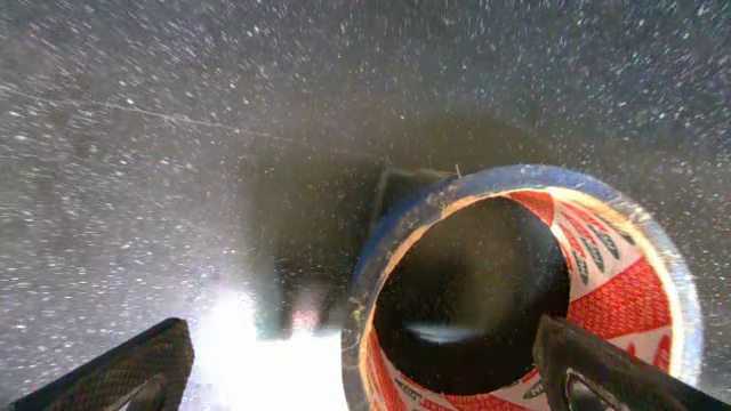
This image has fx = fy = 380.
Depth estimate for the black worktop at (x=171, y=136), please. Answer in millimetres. 149 mm
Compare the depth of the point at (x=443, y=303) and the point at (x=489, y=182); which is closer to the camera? The point at (x=489, y=182)
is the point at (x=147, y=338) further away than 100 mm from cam No
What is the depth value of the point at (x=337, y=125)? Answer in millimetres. 146 mm
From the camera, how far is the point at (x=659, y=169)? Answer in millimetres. 141 mm
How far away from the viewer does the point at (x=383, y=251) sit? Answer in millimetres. 92 mm
